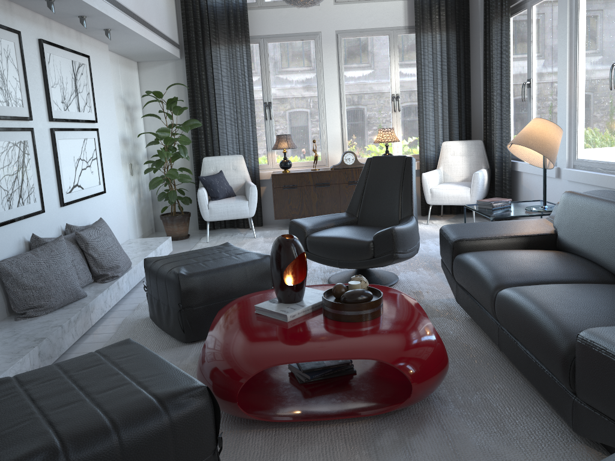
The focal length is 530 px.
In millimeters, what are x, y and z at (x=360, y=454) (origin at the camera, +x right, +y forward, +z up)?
(168, 1686, -778)

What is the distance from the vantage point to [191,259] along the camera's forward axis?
116 inches

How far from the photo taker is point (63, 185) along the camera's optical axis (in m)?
3.58

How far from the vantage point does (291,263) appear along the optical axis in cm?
229

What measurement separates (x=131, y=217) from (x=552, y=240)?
392cm

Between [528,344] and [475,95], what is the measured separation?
4.47 m

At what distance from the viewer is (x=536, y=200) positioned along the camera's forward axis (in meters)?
3.97

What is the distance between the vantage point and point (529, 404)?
1915mm

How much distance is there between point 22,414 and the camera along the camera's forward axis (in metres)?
1.35

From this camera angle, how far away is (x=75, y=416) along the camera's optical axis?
132 cm

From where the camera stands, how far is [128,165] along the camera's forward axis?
5307 mm

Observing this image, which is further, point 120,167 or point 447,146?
point 447,146

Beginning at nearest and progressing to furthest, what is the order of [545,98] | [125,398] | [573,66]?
1. [125,398]
2. [573,66]
3. [545,98]

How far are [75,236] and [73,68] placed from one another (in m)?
1.32

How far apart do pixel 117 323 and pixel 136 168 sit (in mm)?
2796

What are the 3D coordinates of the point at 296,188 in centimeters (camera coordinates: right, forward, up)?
(-11, 554, 21)

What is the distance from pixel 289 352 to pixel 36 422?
31.7 inches

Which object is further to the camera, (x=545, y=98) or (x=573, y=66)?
(x=545, y=98)

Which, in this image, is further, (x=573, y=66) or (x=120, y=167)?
(x=120, y=167)

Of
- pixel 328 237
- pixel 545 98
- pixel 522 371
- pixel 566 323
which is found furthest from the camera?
pixel 545 98

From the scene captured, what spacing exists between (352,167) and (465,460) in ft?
13.6

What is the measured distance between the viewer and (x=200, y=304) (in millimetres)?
2699

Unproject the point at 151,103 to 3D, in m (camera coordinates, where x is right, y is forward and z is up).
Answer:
(-1.73, 5.88, 1.17)
